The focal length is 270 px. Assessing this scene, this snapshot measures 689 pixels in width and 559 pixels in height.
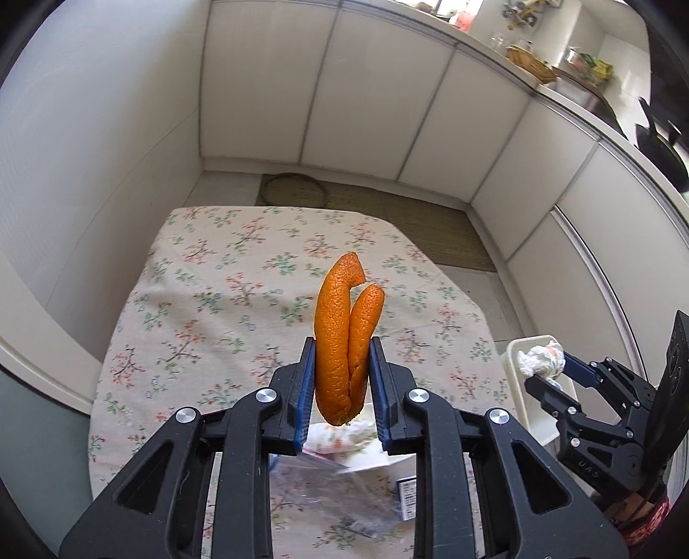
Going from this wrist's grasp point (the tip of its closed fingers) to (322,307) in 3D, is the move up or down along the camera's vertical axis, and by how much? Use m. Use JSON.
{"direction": "up", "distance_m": 0.023}

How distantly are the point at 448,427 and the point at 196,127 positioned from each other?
3.418ft

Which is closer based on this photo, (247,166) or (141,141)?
(141,141)

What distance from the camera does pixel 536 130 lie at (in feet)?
2.30

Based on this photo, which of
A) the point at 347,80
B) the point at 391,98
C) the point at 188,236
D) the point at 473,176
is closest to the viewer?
the point at 188,236

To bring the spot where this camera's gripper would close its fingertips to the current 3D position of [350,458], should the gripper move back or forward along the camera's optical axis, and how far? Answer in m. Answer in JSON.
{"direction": "forward", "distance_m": 0.108}

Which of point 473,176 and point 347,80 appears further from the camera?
point 473,176

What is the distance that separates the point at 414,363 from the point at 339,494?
212mm

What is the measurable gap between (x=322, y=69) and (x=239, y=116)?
32.7 cm

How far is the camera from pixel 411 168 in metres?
1.00

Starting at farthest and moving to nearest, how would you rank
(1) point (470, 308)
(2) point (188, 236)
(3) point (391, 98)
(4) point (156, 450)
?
(3) point (391, 98) → (1) point (470, 308) → (2) point (188, 236) → (4) point (156, 450)

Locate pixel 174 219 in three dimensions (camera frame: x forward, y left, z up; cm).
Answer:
(41.2, 31.6, 11.6)

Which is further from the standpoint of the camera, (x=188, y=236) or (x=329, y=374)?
(x=188, y=236)

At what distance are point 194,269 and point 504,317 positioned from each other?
98.2 cm

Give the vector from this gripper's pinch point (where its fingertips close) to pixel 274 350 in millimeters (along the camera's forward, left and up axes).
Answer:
(194, 89, -54)

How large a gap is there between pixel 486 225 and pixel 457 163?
30.2 centimetres

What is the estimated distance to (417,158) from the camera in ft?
3.14

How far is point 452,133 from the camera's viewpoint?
2.831 ft

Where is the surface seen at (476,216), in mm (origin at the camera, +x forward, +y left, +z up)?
(1148, -638, 316)

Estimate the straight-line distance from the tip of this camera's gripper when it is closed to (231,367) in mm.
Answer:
226

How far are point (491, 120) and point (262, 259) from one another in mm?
1027

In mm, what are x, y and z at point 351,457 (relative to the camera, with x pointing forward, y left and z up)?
(239, -8, -188)

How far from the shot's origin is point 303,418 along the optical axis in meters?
0.07

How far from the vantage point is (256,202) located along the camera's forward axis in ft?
2.92

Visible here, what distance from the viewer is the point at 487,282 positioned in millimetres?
958

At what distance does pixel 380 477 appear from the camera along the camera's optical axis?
25.5 centimetres

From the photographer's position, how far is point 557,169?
64.3 cm
